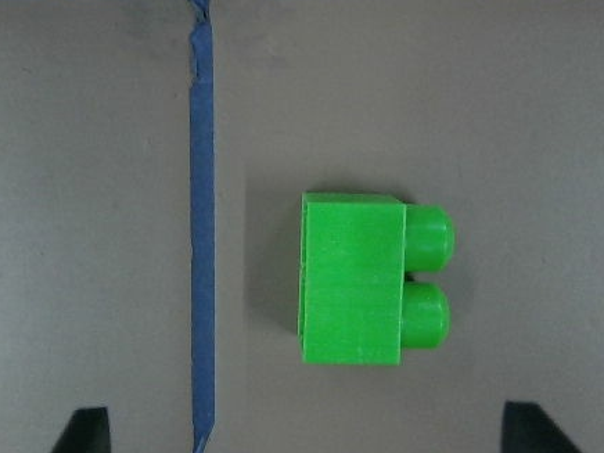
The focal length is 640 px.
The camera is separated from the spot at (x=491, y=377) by 0.29 meters.
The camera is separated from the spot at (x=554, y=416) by 0.30 meters.
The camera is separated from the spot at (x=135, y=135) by 0.27 meters.
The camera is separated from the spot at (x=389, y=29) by 0.26 meters.
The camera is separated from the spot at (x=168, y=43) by 0.26 meters.
